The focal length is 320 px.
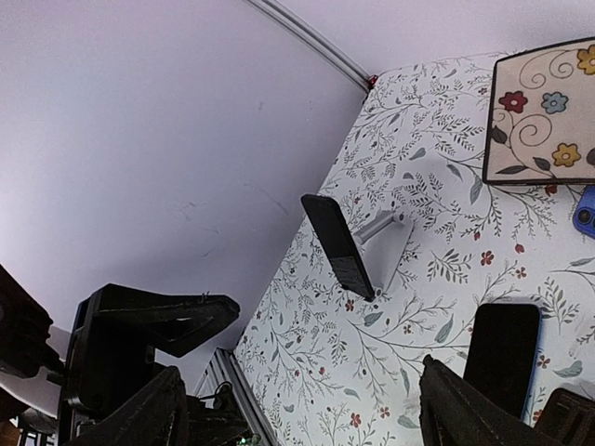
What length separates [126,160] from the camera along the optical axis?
53.6 centimetres

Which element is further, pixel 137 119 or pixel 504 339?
pixel 137 119

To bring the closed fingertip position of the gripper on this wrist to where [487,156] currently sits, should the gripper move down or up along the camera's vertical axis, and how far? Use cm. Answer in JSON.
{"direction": "up", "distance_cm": 13.0}

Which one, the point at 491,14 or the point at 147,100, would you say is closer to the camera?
the point at 491,14

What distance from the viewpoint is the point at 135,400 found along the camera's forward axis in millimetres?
68

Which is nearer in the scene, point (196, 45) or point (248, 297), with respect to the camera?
point (196, 45)

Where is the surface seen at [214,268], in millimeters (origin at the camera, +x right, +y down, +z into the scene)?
(-183, 103, 666)

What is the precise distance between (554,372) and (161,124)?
0.68m

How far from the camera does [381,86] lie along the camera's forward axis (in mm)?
618

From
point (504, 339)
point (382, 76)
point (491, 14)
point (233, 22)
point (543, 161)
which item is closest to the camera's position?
point (504, 339)

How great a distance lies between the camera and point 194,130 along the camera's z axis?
0.58 meters

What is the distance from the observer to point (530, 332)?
0.723 ft

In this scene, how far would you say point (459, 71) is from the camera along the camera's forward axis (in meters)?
0.44

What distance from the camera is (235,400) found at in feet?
1.79

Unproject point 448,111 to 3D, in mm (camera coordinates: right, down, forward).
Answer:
(231, -171, 432)

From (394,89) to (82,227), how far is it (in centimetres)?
67.7

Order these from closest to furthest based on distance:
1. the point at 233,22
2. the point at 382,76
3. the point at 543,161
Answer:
the point at 543,161 → the point at 233,22 → the point at 382,76

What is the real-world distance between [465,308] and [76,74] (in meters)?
0.72

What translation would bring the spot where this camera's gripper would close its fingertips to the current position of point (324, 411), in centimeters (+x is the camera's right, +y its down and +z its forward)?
(3.4, 20.9, 28.9)

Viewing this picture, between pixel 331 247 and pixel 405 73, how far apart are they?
0.41 meters

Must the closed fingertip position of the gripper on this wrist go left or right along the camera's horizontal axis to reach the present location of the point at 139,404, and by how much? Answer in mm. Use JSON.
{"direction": "left", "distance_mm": 43}

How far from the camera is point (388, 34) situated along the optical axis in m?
0.51

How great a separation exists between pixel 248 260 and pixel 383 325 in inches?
15.33

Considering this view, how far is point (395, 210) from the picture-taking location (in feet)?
1.47

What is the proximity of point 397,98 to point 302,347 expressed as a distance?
48.1cm

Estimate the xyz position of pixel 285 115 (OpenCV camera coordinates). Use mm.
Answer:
(-28, -226, 653)

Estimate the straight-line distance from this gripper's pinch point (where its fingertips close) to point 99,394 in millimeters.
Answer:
112
